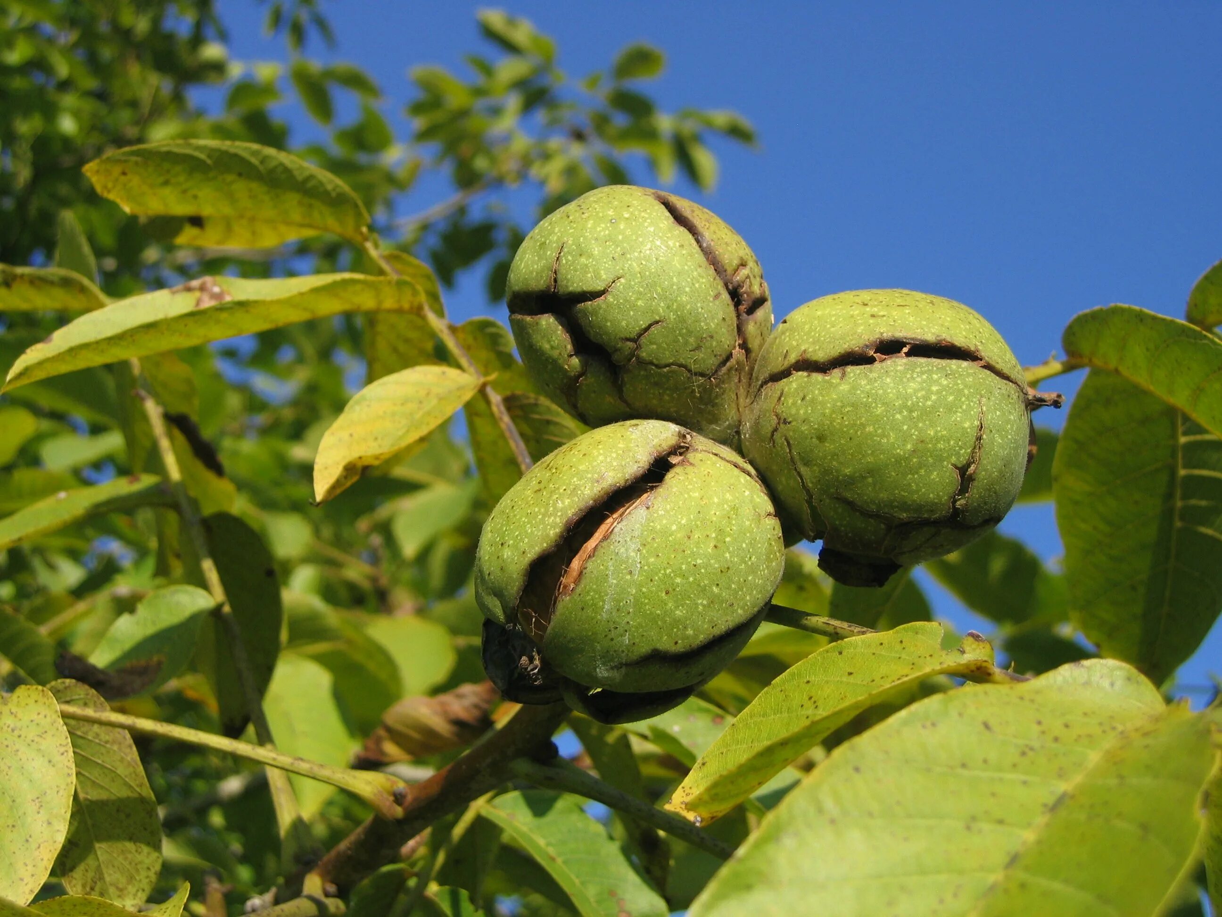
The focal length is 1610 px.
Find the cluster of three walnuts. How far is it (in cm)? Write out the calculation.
Location: (681, 426)
Edge pixels: (475, 572), (984, 323)
Span in the image = sqrt((984 - 475)**2 + (572 - 323)**2) = 567 px
Physical span ~ 9.2 cm
Depth = focal length * physical span / span in the image = 1610 * 9.2 / 567 = 26.1 cm
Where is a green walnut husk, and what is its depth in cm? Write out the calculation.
Location: (624, 570)
Edge pixels: (490, 678), (752, 470)
Span in the image = sqrt((752 - 490)**2 + (678 - 470)**2) = 335 px
Physical span ~ 5.2 cm
Depth = focal length * physical span / span in the image = 1610 * 5.2 / 335 = 25.0 cm
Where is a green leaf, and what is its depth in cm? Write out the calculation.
Location: (816, 711)
Edge pixels: (667, 804), (980, 639)
Span in the image = sqrt((980 - 667)**2 + (804 - 639)**2) = 354 px
Physical span ~ 5.0 cm
Depth = focal length * physical span / span in the image = 1610 * 5.0 / 354 = 22.7 cm
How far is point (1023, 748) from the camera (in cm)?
21.0
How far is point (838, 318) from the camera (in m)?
0.267
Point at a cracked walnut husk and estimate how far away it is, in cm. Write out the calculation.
Location: (887, 429)
Edge pixels: (843, 295), (929, 559)
Span in the image = sqrt((929 - 843)**2 + (559 - 295)**2) = 278 px
Physical span ~ 4.5 cm
Depth = focal length * physical span / span in the image = 1610 * 4.5 / 278 = 26.1 cm
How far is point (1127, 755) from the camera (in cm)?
20.8
